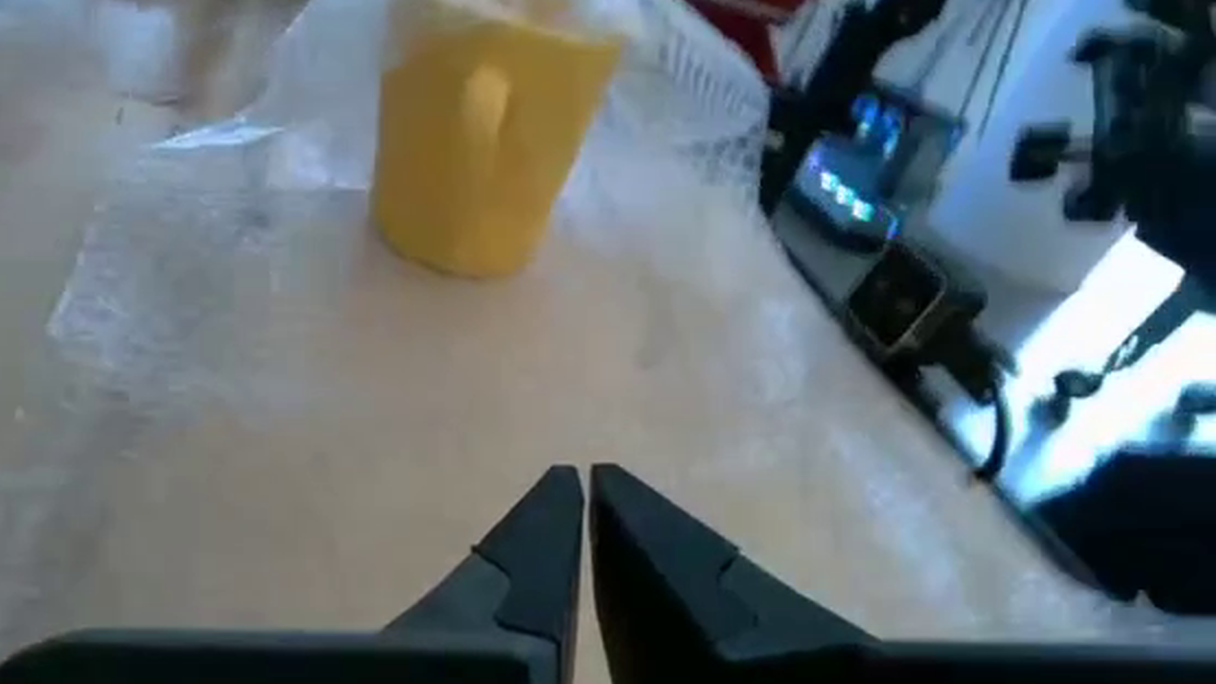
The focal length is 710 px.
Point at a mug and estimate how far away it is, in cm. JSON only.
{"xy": [472, 119], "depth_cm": 25.1}
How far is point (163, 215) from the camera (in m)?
0.266
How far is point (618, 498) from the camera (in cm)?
9.0
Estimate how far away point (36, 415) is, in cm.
17.8
